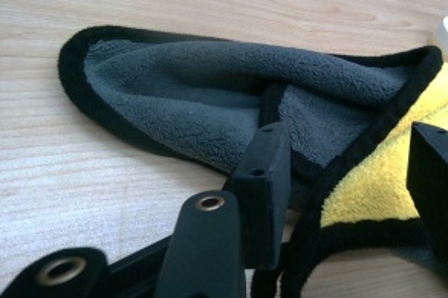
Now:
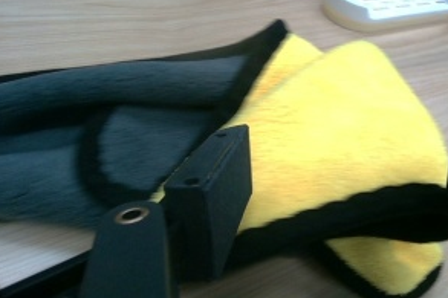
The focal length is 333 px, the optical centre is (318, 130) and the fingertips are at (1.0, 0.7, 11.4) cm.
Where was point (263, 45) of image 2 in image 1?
[430, 65]
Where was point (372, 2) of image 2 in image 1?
out of view
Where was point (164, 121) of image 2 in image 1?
[324, 108]
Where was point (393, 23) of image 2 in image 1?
out of view
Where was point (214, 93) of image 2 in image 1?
[376, 96]
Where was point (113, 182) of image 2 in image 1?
[296, 150]
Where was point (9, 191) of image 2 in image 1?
[206, 134]
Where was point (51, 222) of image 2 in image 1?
[224, 170]
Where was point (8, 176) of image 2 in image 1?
[209, 120]
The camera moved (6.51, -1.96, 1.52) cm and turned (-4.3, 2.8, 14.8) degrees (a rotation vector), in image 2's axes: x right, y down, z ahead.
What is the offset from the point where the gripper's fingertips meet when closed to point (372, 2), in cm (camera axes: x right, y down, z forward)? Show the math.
Match in image 1: out of view, so can't triangulate
Depth: about 33.4 cm
Right of the camera = (x - centre x) * depth / focal length = (372 - 318) * 33.4 / 333 = 5.4 cm
Down from the camera = (y - centre y) * depth / focal length = (2 - 130) * 33.4 / 333 = -12.8 cm
Offset = (right, down, depth) - fingertips = (5.4, -12.8, 33.4) - (1.0, 0.7, 11.4) = (4.4, -13.5, 22.0) cm
Between the fingers? no
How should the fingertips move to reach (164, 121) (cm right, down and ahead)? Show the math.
Match in image 1: (324, 108)
Lens distortion: small
Corrected for the turn = (324, 108) rotated by (4.3, -2.8, -14.8) degrees = (299, 84)
Shift in x = 299 - 164 = 135 px
Pixels from centre = 299 - 318 = -19 px
Depth = (focal length * move right - pixels from centre * move ahead) / shift = (333 * 6.51 - (-19) * 1.52) / 135 = (2167.83 - (-28.88)) / 135 = 2196.71 / 135 = 16.3 cm
Right of the camera = (x - centre x) * depth / focal length = (164 - 318) * 16.3 / 333 = -7.5 cm
Down from the camera = (y - centre y) * depth / focal length = (121 - 130) * 16.3 / 333 = -0.4 cm
Offset = (right, down, depth) - fingertips = (-7.5, -0.4, 16.3) - (1.0, 0.7, 11.4) = (-8.5, -1.1, 4.9) cm
Between the fingers? no
